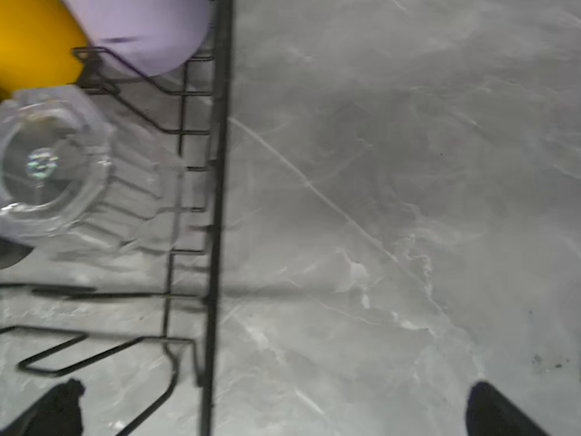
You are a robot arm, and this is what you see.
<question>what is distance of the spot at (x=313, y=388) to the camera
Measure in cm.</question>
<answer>24.7 cm</answer>
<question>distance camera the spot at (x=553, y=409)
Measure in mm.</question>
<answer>233 mm</answer>
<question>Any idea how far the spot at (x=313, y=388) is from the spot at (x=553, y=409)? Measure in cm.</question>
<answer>13.1 cm</answer>
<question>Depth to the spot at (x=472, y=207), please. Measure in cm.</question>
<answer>25.3 cm</answer>
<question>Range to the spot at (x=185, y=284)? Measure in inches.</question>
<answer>10.3 in</answer>
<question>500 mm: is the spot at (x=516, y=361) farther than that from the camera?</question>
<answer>no</answer>
